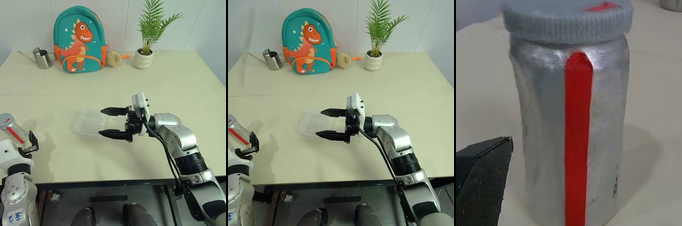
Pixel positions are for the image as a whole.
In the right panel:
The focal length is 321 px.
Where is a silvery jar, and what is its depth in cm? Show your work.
Position in the image: (570, 143)
Edges: (520, 107), (624, 114)
Size in the image = √((624 − 520)² + (114 − 107)²) = 104 px
Physical size ≈ 4.7 cm
Distance = focal length × physical size / size in the image = 321 × 4.7 / 104 = 14.5 cm
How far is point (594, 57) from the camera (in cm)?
12.4
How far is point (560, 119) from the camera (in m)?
0.134
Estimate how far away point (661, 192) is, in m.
0.202
